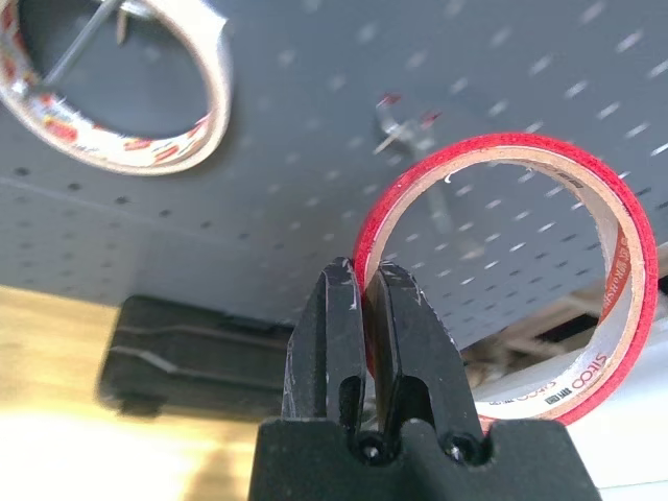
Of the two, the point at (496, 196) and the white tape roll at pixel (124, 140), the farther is the point at (496, 196).
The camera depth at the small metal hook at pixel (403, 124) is 20 cm.
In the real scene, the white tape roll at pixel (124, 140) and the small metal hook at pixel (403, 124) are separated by 13 cm, point to point.
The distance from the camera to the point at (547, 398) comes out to 13 cm.
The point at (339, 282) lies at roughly 11 cm from the camera.
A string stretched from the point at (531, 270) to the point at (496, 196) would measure 10 cm.
